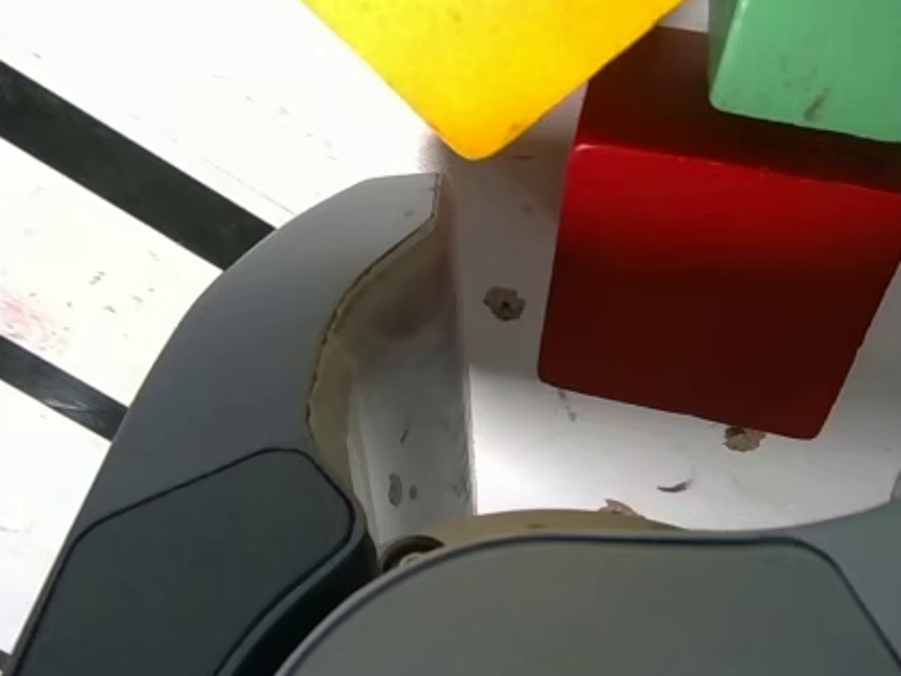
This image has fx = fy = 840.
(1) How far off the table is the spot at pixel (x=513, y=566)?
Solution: 4 inches
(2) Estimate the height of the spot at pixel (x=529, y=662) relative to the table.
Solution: 4 inches
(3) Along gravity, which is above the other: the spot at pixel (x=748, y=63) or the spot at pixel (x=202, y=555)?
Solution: the spot at pixel (x=202, y=555)
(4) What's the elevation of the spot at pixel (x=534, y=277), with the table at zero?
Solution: 0 inches
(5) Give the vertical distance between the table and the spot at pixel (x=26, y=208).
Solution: 0 inches
